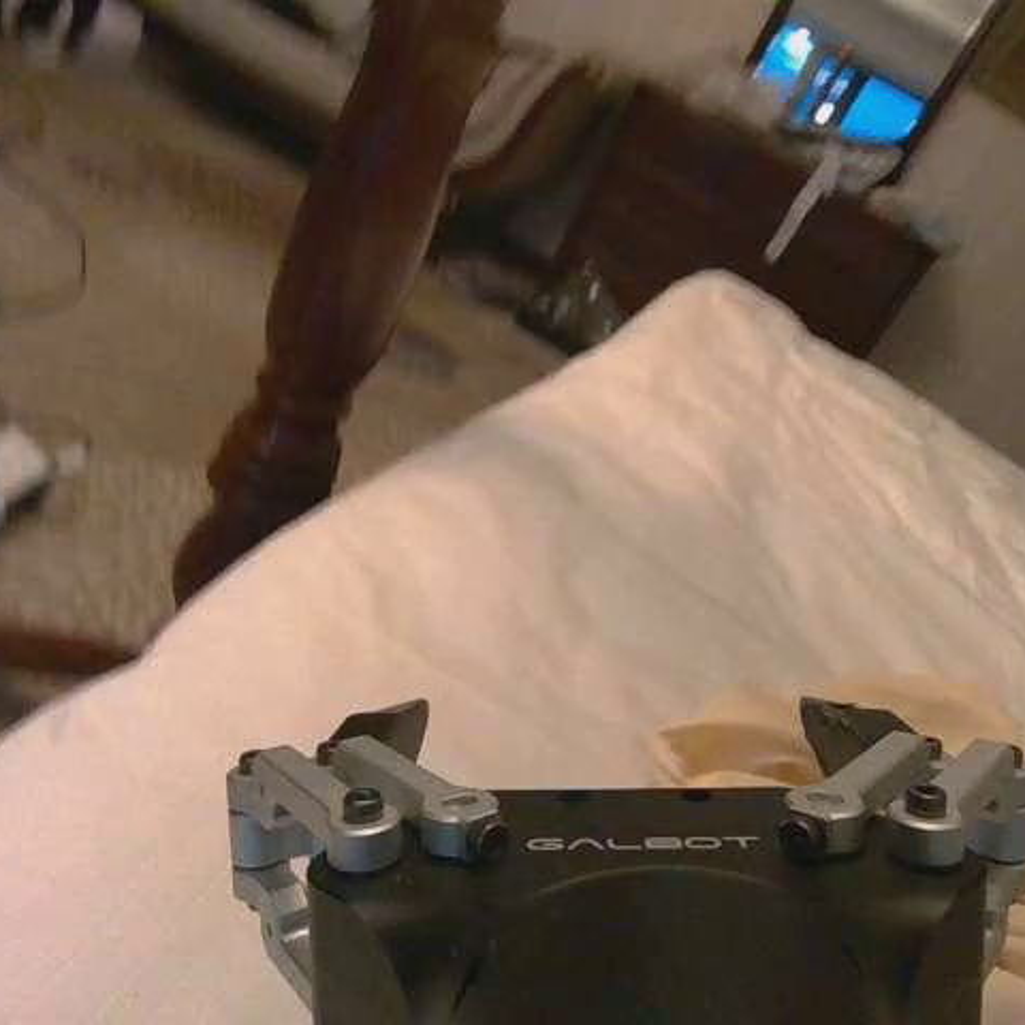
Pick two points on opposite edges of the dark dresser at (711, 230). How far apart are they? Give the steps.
Real span ≈ 114.5 cm
Endpoints: (597, 178), (893, 313)
Span in the image = √((893 − 597)² + (313 − 178)²) = 325 px
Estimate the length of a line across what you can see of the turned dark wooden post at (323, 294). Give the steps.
Real span ≈ 8.9 cm
Endpoints: (278, 278), (395, 320)
Span in the image = √((395 − 278)² + (320 − 278)²) = 124 px
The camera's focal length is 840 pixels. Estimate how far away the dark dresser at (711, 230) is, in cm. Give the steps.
Distance = focal length × real span / span in the image = 840 × 114.5 / 325 = 295.9 cm
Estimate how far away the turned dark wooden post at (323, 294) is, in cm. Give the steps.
Distance = focal length × real span / span in the image = 840 × 8.9 / 124 = 60.3 cm
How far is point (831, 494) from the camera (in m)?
0.79
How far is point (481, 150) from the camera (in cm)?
284.4
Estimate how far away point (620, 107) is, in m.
3.05
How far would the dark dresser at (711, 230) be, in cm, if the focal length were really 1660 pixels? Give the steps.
Distance = focal length × real span / span in the image = 1660 × 114.5 / 325 = 584.8 cm
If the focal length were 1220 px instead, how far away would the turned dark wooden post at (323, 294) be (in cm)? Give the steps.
Distance = focal length × real span / span in the image = 1220 × 8.9 / 124 = 87.6 cm
